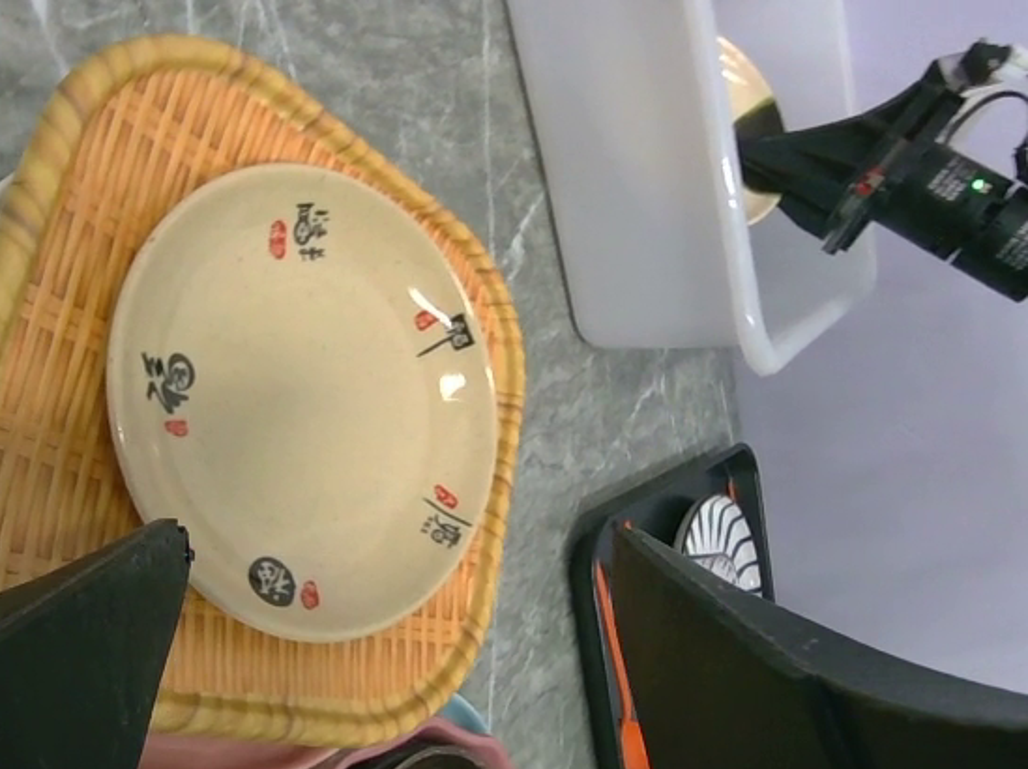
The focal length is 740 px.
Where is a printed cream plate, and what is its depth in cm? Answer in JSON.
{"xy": [302, 391], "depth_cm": 23.8}
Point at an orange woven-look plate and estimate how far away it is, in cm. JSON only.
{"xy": [14, 491], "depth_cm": 17.2}
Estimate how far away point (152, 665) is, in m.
0.131
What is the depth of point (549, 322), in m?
0.475
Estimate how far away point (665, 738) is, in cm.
11.4
